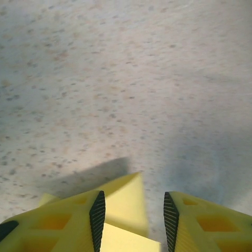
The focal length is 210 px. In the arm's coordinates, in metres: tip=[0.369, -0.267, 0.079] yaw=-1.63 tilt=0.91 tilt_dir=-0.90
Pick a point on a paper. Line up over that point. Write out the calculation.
Paper: at (124, 201)
Going straight down, the gripper lands at: (66, 179)
Offset right in the image ≈ 0.040 m
Offset up in the image ≈ -0.020 m
Image right, in the arm's axes = (cos(yaw), sin(yaw)) = (cos(-1.63), sin(-1.63)) = (-0.059, -0.998)
Image up, in the arm's axes = (-sin(yaw), cos(yaw)) = (0.998, -0.059)
Move = offset right × image right + offset up × image up = 0.040 × (-0.059, -0.998) + (-0.020) × (0.998, -0.059) = (-0.022, -0.039) m
New position = tip + move = (0.369, -0.267) + (-0.022, -0.039) = (0.347, -0.306) m
Distance to move = √((-0.022)² + (-0.039)²) = 0.045 m
Lined up to begin with (within 0.02 m)? 0.045 ≥ 0.02, so no
